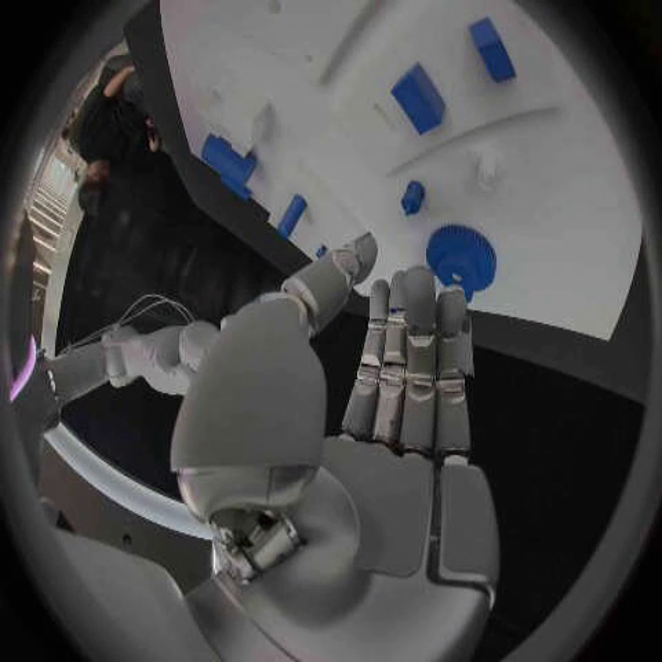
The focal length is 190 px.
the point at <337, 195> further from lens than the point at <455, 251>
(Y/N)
Y

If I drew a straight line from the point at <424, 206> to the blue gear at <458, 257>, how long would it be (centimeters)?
roughly 4.1 centimetres

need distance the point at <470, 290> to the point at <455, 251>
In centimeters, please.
roughly 3.5 centimetres

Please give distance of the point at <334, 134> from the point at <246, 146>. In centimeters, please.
roughly 9.0 centimetres

